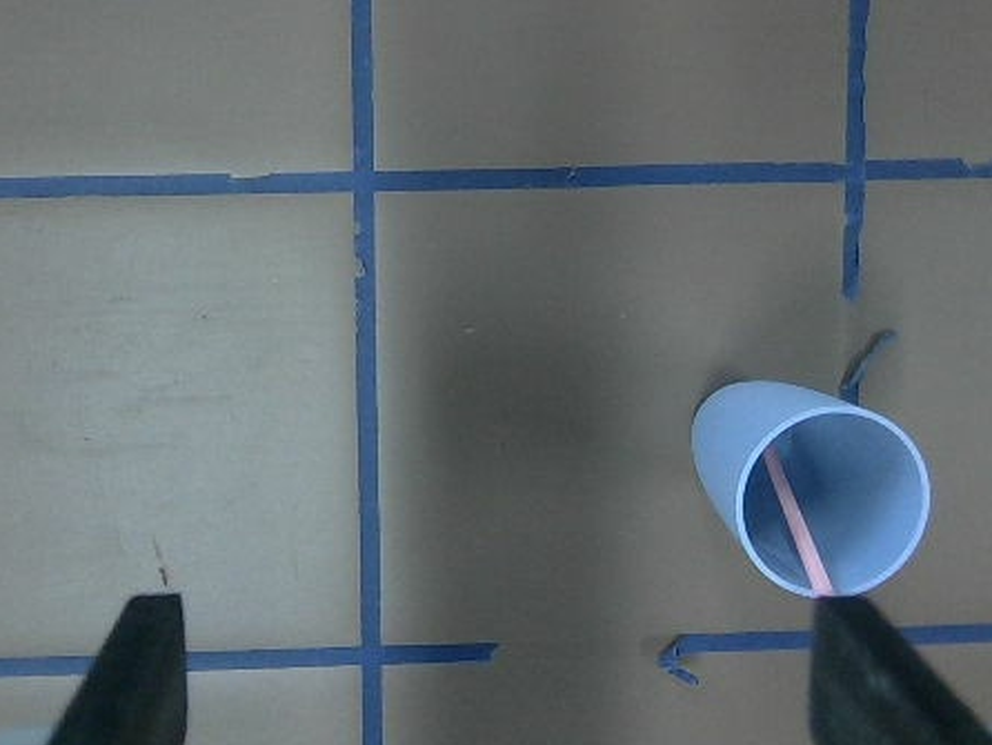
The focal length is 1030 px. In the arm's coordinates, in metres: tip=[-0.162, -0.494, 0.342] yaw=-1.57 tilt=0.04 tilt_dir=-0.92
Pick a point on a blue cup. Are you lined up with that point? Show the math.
Blue cup: pixel (857, 474)
Where the gripper would land: (417, 307)
Error right in the picture ≈ 0.196 m
Error up in the picture ≈ -0.071 m
Picture right, in the arm's axes = (cos(yaw), sin(yaw)) = (cos(-1.57), sin(-1.57)) = (0.001, -1.000)
Picture up, in the arm's axes = (-sin(yaw), cos(yaw)) = (1.000, 0.001)
Move = error right * picture right + error up * picture up = 0.196 * (0.001, -1.000) + (-0.071) * (1.000, 0.001) = (-0.071, -0.196) m
Target = tip + move = (-0.162, -0.494) + (-0.071, -0.196) = (-0.233, -0.690) m
Length of the move = sqrt((-0.071)^2 + (-0.196)^2) = 0.208 m
Lined up (within 0.02 m)? 0.208 >= 0.02, so no
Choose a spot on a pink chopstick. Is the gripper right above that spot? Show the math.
Pink chopstick: pixel (801, 537)
Where the gripper would land: (417, 307)
Error right in the picture ≈ 0.160 m
Error up in the picture ≈ -0.089 m
Picture right, in the arm's axes = (cos(yaw), sin(yaw)) = (cos(-1.57), sin(-1.57)) = (0.001, -1.000)
Picture up, in the arm's axes = (-sin(yaw), cos(yaw)) = (1.000, 0.001)
Move = error right * picture right + error up * picture up = 0.160 * (0.001, -1.000) + (-0.089) * (1.000, 0.001) = (-0.089, -0.160) m
Target = tip + move = (-0.162, -0.494) + (-0.089, -0.160) = (-0.251, -0.654) m
Length of the move = sqrt((-0.089)^2 + (-0.160)^2) = 0.183 m
Lined up (within 0.02 m)? 0.183 >= 0.02, so no
